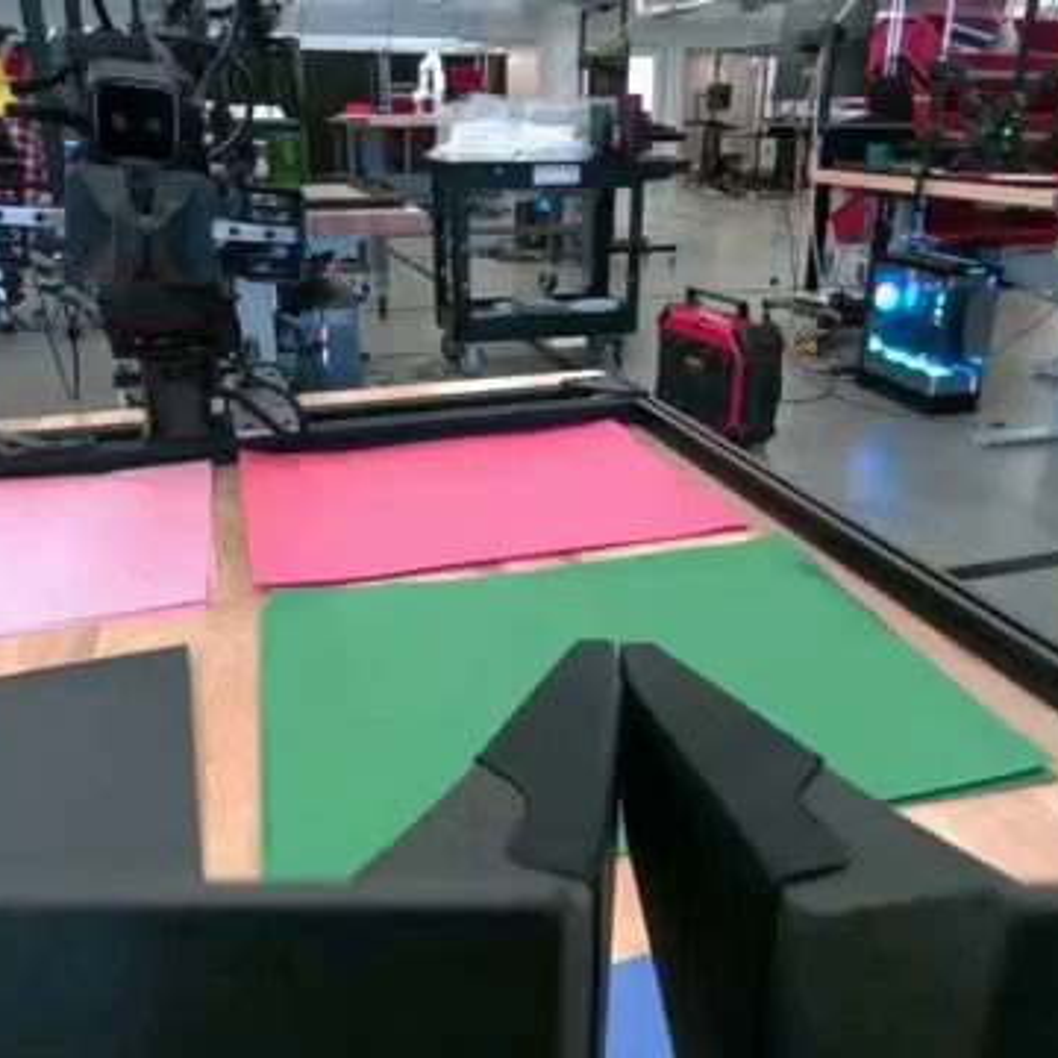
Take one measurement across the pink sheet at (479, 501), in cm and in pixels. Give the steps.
Physical size ≈ 31.7 cm
Edge pixels: (244, 521), (698, 483)
Size in pixels = √((698 - 244)² + (521 - 483)²) = 456 px
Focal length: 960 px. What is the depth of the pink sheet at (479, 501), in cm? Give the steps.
Distance from the camera = focal length × physical size / size in pixels = 960 × 31.7 / 456 = 66.7 cm
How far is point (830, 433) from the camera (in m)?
3.279
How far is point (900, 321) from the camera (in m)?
3.456
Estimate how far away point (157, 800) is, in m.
0.363
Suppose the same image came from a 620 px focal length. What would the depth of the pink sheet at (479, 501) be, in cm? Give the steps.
Distance from the camera = focal length × physical size / size in pixels = 620 × 31.7 / 456 = 43.1 cm
